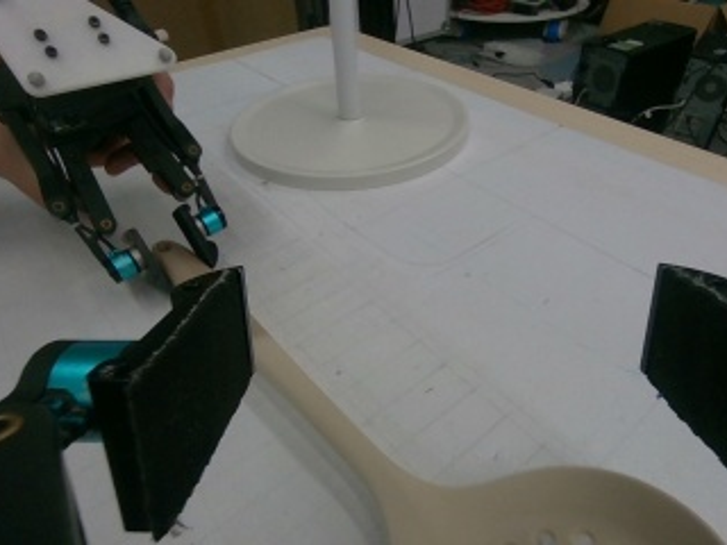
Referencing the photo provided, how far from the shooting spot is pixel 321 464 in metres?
0.206

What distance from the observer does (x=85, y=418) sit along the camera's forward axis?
6.8 centimetres

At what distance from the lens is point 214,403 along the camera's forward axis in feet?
0.272

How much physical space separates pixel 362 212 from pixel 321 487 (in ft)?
0.638

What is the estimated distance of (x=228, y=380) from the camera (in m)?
0.089

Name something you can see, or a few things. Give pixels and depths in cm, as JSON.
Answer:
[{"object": "bowl", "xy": [550, 507], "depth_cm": 17.4}]

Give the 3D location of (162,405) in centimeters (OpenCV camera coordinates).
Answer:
(-2.7, 1.8, 6.7)

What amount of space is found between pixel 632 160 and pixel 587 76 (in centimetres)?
134.0

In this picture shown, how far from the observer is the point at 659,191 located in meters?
0.338

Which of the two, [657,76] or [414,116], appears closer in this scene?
[414,116]

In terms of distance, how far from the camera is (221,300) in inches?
3.44

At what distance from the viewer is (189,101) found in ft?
1.710

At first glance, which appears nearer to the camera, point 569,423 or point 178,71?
point 569,423

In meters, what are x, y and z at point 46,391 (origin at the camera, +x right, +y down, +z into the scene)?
(-0.043, 0.016, 0.069)

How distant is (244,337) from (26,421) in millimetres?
41

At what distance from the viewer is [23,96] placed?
0.786 feet

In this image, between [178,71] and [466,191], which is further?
[178,71]

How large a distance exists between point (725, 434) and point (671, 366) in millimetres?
17
